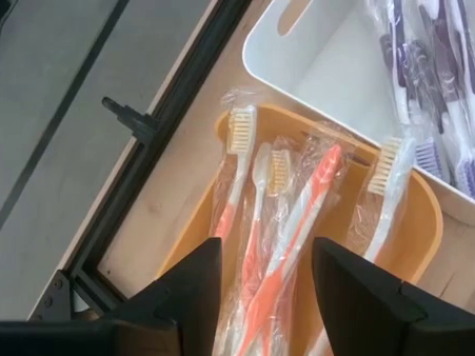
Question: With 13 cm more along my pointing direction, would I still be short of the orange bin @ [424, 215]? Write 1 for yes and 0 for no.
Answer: 0

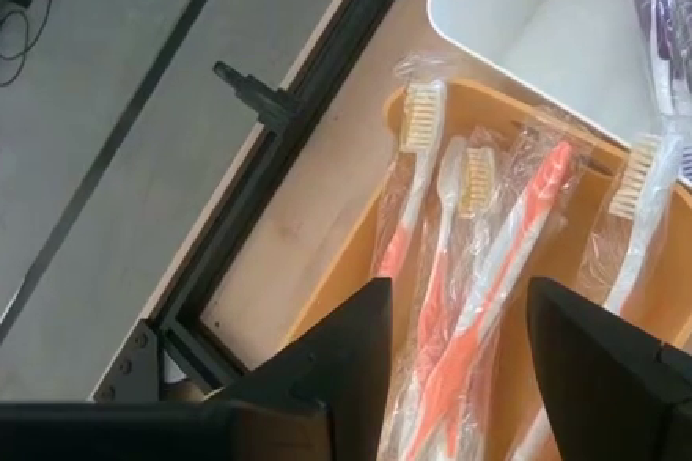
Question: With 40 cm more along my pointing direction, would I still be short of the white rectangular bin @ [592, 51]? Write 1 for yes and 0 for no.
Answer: 0

